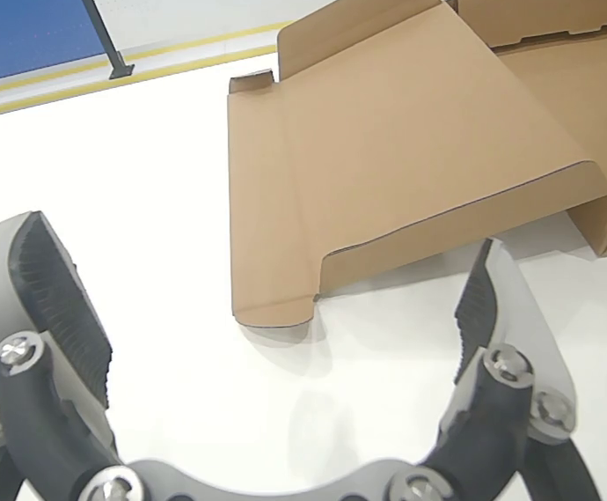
**Which is farther away in this picture, the point at (579, 4) or the point at (223, 224)? Tell me briefly.**
It's the point at (579, 4).

**Depth of the point at (82, 47) from the viewer (mm)? Tell me briefly.**
The camera is 2071 millimetres from the point at (82, 47).

**How far into the scene is the point at (94, 174), counting from the camera (mm)? Tell me briefly.**
Estimated at 450 millimetres.

**Looking at this photo, what's the depth of the point at (307, 288) (mm)? Tell me briefly.**
Its depth is about 324 millimetres.

**Distance from the point at (579, 4) to the point at (223, 41) (mm)? Tell me briefly.**
Estimated: 2025 millimetres.

